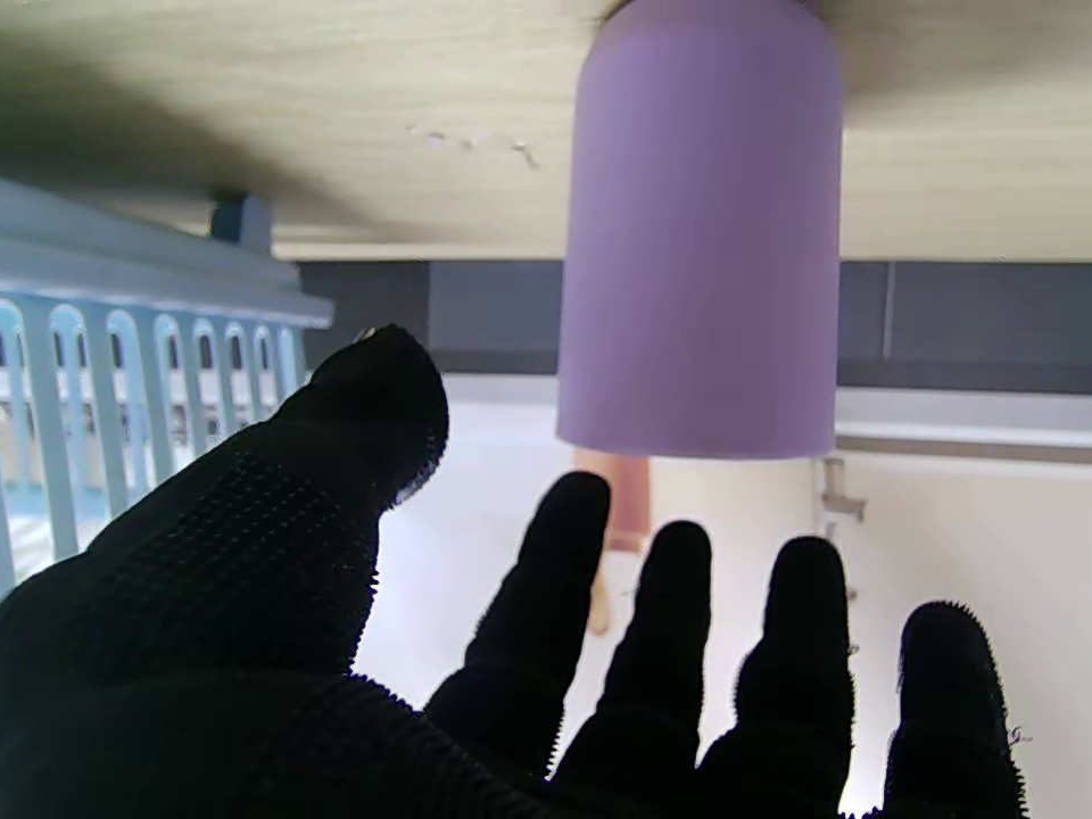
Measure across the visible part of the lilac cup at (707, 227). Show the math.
Actual size ≈ 5.9 cm
Edges: (568, 224), (838, 231)
Size in pixels = √((838 - 568)² + (231 - 224)²) = 270 px
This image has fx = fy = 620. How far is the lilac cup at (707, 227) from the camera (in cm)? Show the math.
Distance = focal length · actual size / size in pixels = 620 · 5.9 / 270 = 13.5 cm
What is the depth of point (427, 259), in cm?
54.2
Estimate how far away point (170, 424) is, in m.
0.255
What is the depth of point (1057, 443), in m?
0.436
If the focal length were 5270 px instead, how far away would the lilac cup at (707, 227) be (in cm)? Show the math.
Distance = focal length · actual size / size in pixels = 5270 · 5.9 / 270 = 115.2 cm
